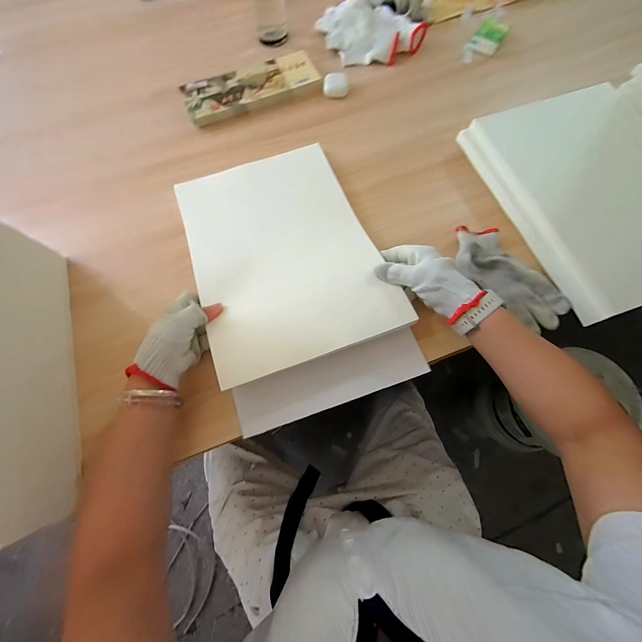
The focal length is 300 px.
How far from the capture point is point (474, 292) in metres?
0.363

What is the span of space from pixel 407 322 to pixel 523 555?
10.12 inches

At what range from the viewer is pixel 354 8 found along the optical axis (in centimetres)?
60.4

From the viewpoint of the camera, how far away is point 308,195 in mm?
507

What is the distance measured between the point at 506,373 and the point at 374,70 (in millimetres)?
641

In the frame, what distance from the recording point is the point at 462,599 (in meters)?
0.236

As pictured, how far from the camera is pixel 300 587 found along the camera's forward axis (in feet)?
0.906

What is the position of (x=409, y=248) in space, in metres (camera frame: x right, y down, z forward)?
(0.124, -0.101, 0.416)

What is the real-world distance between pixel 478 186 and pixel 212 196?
44.8cm

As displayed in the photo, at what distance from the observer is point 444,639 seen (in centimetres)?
21.1

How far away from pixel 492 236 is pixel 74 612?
25.01 inches

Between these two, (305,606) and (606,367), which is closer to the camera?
(305,606)

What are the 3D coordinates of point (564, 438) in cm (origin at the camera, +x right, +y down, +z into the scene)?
(25.8, 12.4, 31.6)

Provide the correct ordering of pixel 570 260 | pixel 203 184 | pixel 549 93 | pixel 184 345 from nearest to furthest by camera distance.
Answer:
pixel 184 345
pixel 570 260
pixel 203 184
pixel 549 93

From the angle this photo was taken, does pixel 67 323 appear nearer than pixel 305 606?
No

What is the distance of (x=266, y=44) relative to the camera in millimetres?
649

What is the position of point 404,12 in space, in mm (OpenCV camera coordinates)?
(177, -655, 634)

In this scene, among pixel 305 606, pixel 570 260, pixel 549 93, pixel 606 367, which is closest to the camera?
pixel 305 606

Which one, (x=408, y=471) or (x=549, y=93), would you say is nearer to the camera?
(x=408, y=471)

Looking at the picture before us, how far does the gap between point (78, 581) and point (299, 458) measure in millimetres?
909

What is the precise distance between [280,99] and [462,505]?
81.9 centimetres

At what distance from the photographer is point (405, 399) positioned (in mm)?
731

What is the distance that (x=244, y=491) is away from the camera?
0.559m
